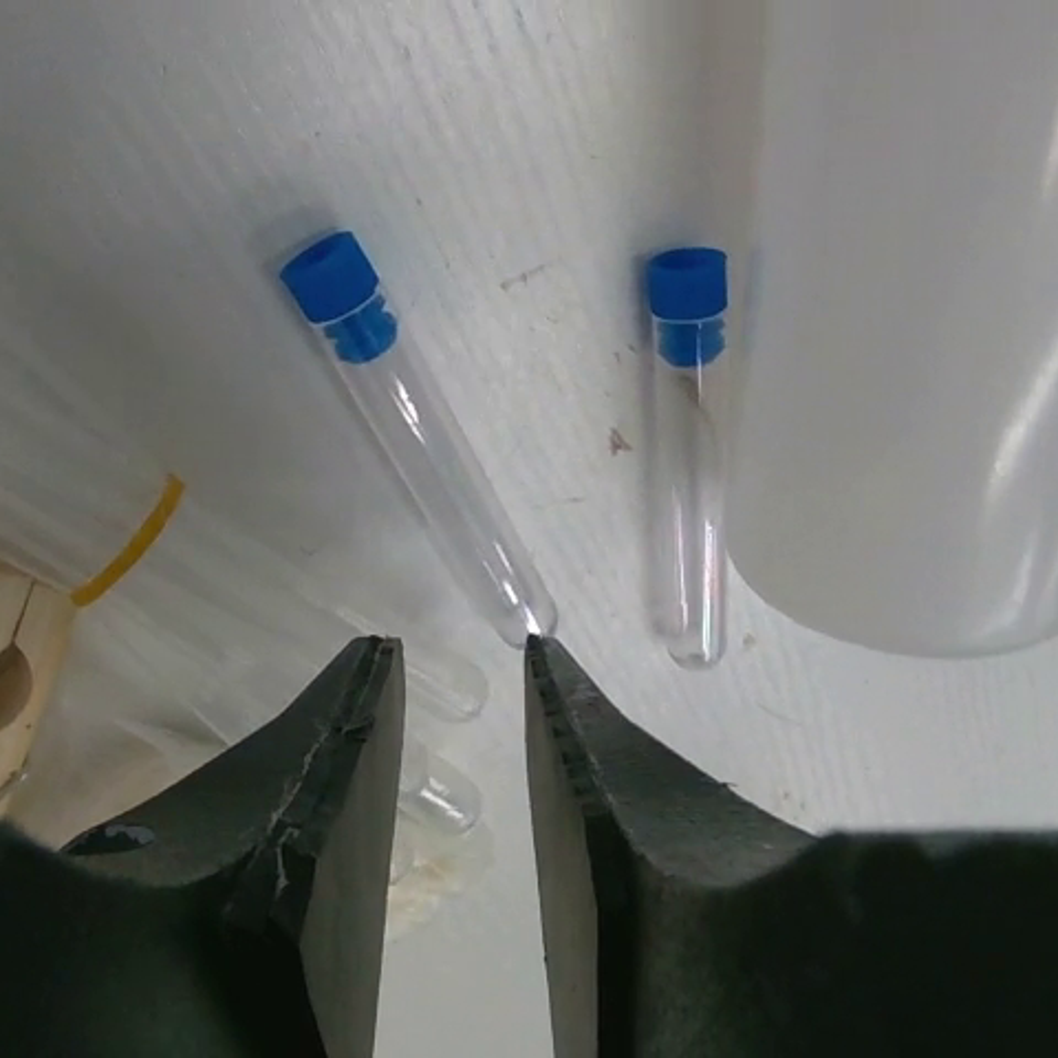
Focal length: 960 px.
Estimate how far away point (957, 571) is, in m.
0.139
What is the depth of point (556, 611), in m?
0.190
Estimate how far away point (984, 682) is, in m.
0.230
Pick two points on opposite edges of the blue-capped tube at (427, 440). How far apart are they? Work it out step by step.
Physical size: about 1.3 cm
Edges: (391, 461), (456, 424)
Size in the image = sqrt((456 - 391)^2 + (461 - 424)^2) = 75 px
